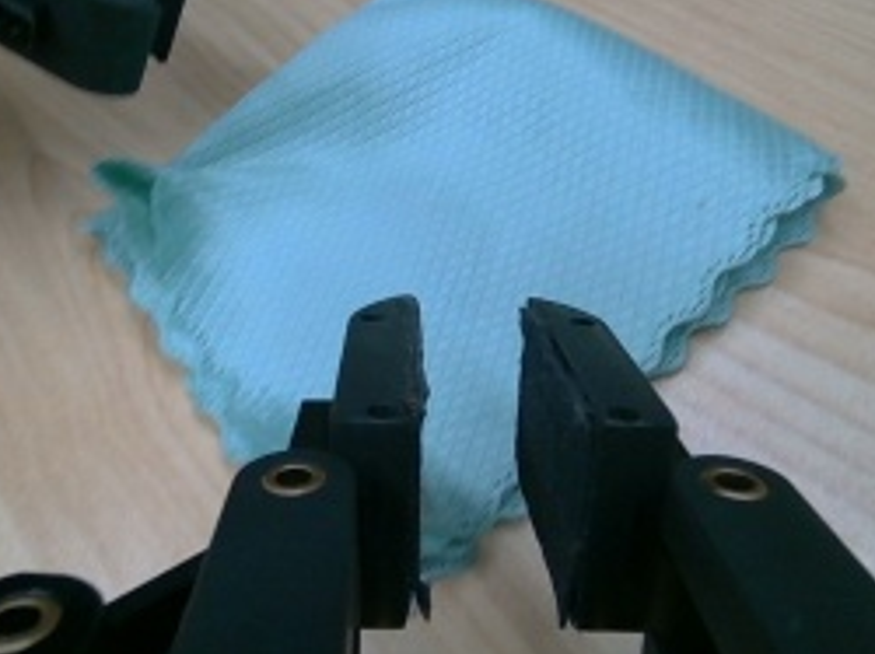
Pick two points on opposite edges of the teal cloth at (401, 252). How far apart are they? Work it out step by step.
Real size: about 12.7 cm
Opposite edges: (221, 424), (625, 41)
Apparent size = sqrt((625 - 221)^2 + (424 - 41)^2) = 557 px
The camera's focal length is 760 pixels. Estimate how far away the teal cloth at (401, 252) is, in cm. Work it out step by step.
Depth = focal length * real size / apparent size = 760 * 12.7 / 557 = 17.3 cm
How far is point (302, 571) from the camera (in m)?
0.057
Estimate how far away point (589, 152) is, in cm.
16.9
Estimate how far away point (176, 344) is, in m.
0.164
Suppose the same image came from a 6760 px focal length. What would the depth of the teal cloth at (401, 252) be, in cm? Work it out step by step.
Depth = focal length * real size / apparent size = 6760 * 12.7 / 557 = 154.1 cm
